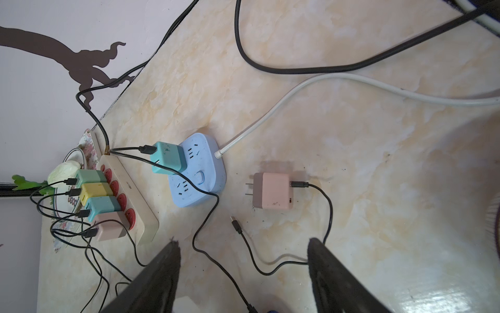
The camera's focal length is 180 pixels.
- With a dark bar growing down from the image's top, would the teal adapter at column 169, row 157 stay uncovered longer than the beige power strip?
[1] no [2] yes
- 1
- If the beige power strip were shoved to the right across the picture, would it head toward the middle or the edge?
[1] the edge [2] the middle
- 2
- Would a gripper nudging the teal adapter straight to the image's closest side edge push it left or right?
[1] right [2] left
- 2
